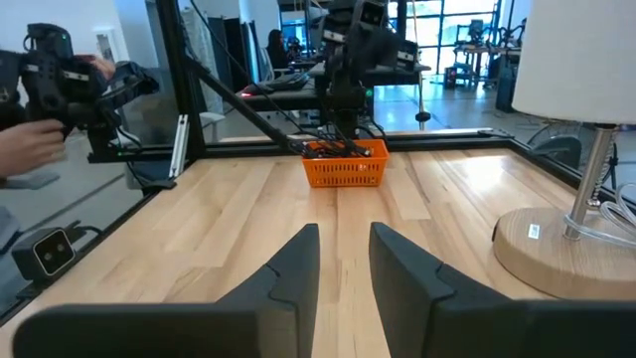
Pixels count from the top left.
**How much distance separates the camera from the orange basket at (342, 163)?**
0.550 metres.

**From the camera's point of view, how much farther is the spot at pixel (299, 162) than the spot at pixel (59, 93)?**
0.233 metres.

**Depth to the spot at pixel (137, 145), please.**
0.815 metres.

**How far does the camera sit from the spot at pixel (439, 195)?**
0.527 metres.

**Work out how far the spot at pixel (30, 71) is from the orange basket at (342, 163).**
0.481 metres.

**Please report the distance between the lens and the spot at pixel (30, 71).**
0.457 metres.

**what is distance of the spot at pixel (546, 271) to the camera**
0.310 metres.

